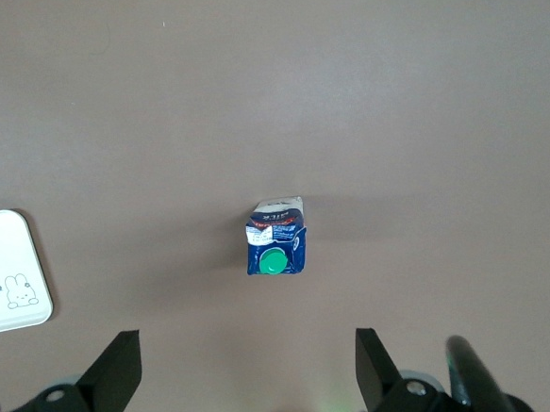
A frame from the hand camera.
camera to the milk carton at column 276, row 237 distance pls
[cm] Format: JSON
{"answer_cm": 44.1}

camera to point column 341, row 273 distance pls
[cm] Format: JSON
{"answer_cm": 65.6}

camera to point column 329, row 98 distance pls
[cm] Format: JSON
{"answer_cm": 60.0}

